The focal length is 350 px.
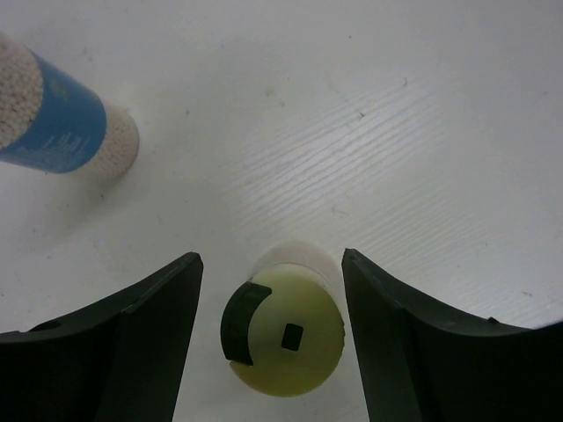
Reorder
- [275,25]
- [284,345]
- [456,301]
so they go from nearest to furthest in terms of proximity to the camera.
1. [284,345]
2. [456,301]
3. [275,25]

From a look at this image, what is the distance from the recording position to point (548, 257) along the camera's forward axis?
0.718 ft

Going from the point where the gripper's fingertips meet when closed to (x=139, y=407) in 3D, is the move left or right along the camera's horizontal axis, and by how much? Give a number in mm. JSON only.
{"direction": "left", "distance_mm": 31}

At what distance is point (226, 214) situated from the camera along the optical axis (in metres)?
0.240

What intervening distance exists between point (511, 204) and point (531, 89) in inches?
3.09

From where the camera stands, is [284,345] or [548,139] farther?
[548,139]

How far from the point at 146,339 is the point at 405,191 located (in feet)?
0.618

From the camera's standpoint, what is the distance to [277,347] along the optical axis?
0.122 metres

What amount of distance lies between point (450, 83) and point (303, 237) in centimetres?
14.5

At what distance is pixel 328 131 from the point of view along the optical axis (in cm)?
23.8

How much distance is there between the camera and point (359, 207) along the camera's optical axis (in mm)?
232

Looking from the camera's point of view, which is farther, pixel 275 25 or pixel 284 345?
pixel 275 25

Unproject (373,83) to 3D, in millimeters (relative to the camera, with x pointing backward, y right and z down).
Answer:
(-237, 62, -90)

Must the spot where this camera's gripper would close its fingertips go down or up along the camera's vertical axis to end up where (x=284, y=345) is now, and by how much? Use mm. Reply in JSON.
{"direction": "down", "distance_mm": 27}

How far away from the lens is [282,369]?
0.122 m

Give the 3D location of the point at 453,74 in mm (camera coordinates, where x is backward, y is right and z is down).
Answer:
(-233, 116, -95)

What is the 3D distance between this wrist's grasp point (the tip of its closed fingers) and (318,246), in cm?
8.9

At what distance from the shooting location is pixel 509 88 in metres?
0.229

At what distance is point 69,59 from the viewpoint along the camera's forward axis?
0.260 m

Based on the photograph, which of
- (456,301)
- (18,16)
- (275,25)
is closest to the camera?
(456,301)

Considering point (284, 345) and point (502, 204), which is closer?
point (284, 345)

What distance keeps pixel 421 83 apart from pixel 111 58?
0.227 m

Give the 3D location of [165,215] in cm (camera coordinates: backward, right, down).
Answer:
(-24.4, -8.3, 0.1)

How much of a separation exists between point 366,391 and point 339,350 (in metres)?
0.016

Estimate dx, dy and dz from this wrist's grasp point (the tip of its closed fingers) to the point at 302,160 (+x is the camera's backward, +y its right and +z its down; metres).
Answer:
(-0.089, 0.018, -0.056)

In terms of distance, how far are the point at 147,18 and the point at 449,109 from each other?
229 millimetres

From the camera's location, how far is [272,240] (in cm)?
23.6
